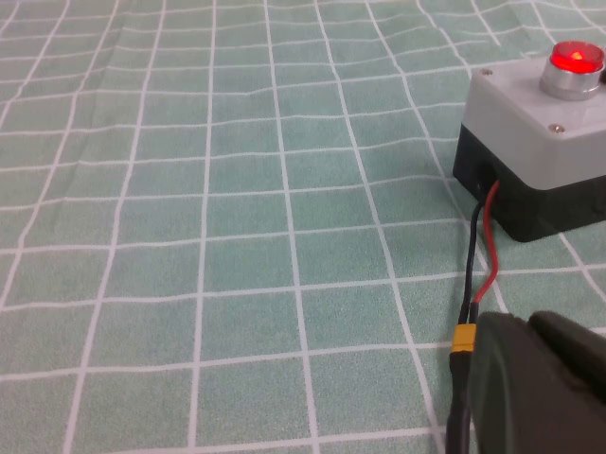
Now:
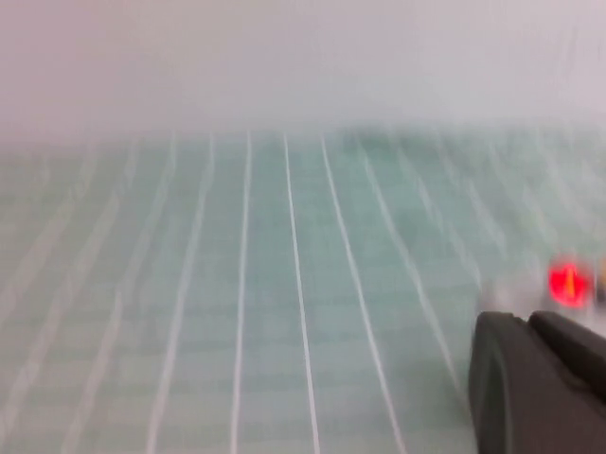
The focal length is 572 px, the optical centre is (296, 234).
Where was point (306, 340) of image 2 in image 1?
[279, 128]
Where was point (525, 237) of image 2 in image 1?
[523, 17]
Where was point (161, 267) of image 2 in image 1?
[116, 52]
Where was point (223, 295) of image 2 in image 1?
[188, 82]
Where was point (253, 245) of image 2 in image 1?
[219, 28]
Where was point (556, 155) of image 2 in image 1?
out of view
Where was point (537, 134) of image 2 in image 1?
out of view
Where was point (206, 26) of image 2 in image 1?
out of view
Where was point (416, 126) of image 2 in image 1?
out of view
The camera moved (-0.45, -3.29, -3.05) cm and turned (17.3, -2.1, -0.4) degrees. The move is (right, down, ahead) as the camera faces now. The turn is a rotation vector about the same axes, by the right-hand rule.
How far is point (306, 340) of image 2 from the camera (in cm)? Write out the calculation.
In image 1: (279, 128)
Lens distortion: small
With the camera's turn undone = (279, 128) rotated by (-17.3, 2.1, 0.4) degrees = (300, 302)
Disparity in y = 302 - 340 = -38 px
Pixels from centre = 302 - 234 = 68 px
Depth = (focal length × move down - pixels from centre × move ahead) / disparity = (572 × (-3.29) - 68 × (-3.05)) / (-38) = (-1881.88 - (-207.4)) / (-38) = -1674.48 / (-38) = 44.1 cm
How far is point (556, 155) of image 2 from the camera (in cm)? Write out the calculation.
In image 1: out of view, so can't triangulate
Depth ≈ 72.7 cm
